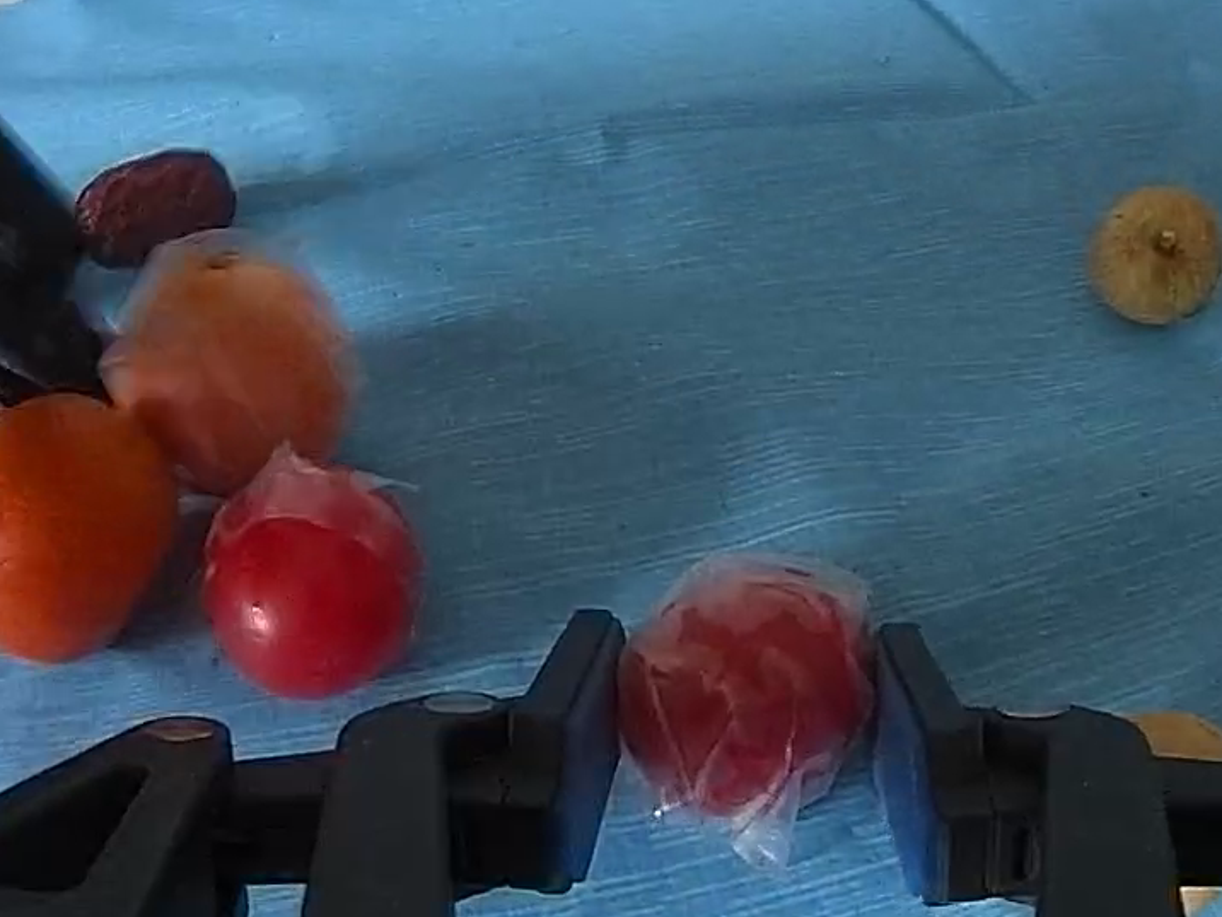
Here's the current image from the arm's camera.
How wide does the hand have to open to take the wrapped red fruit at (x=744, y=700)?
My estimate is 2.4 centimetres.
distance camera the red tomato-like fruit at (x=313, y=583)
Somewhere near 14.7 centimetres.
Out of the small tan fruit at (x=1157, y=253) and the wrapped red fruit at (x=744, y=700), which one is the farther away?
The small tan fruit is the more distant one.
